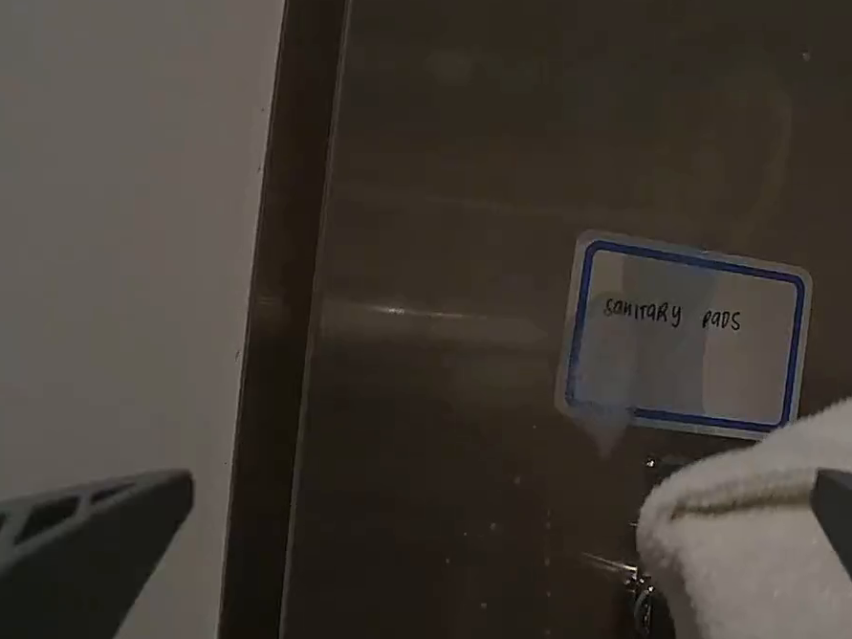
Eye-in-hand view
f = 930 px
So how far away from us is the blue-bordered label in this picture? Answer: 11.8 in.
How wide is the blue-bordered label from the gripper's point of view? Answer: 2.3 in.
